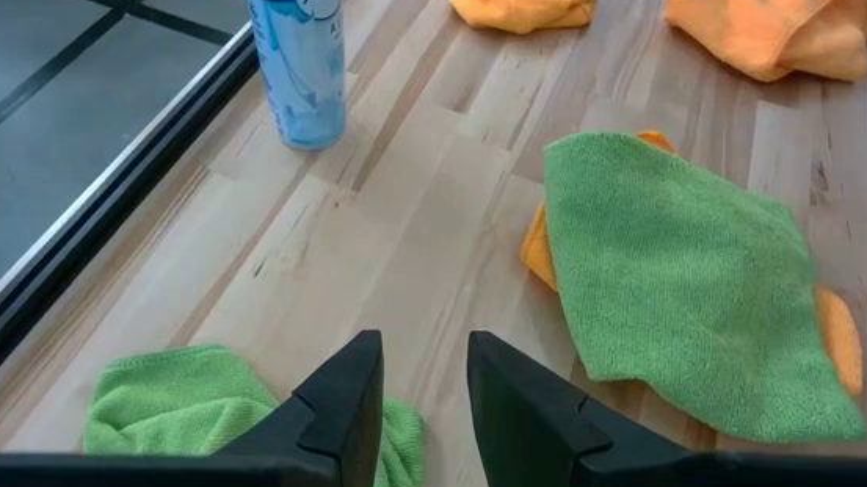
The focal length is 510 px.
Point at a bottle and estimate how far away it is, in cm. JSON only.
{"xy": [295, 8], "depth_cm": 29.4}
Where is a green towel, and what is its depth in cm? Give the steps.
Position in the image: (685, 273)
Edge pixels: (641, 141), (735, 433)
Size in pixels = sqrt((735 - 641)^2 + (433 - 141)^2) = 307 px
Actual size: about 17.4 cm
Depth = focal length * actual size / size in pixels = 510 * 17.4 / 307 = 28.9 cm
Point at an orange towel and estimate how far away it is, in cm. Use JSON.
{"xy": [842, 343], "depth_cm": 30.7}
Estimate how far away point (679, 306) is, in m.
0.279
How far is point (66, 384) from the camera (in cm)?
30.4
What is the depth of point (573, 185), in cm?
30.8
